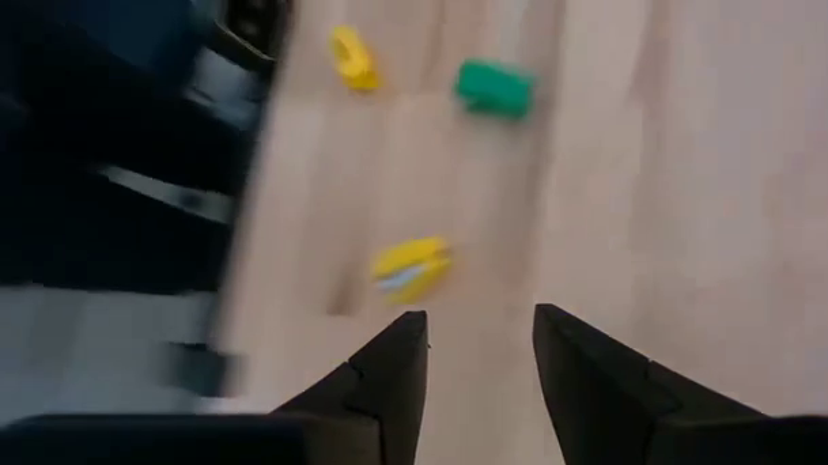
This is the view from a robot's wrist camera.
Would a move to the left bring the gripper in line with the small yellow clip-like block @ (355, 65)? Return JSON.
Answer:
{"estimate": true}
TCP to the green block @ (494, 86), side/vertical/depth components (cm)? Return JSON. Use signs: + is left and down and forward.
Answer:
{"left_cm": -1.7, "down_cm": -5.4, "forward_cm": 13.3}
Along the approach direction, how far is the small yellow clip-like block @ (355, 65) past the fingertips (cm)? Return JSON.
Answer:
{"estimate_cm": 17.5}
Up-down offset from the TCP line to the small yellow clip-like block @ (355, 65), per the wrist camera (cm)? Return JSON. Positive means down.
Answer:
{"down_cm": -6.5}
